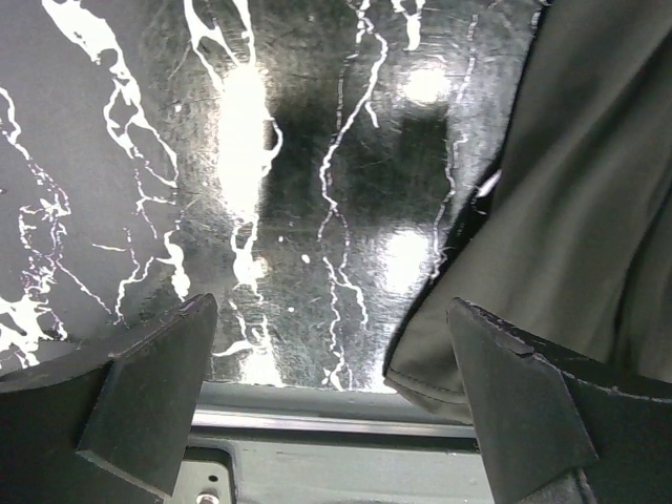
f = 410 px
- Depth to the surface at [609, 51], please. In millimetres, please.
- around 151 millimeters
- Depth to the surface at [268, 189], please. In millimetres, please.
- around 183 millimeters
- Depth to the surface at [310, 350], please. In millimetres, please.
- around 220 millimeters
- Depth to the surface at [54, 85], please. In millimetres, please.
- around 167 millimeters
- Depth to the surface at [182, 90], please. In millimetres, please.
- around 166 millimeters
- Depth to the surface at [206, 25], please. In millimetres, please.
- around 156 millimeters
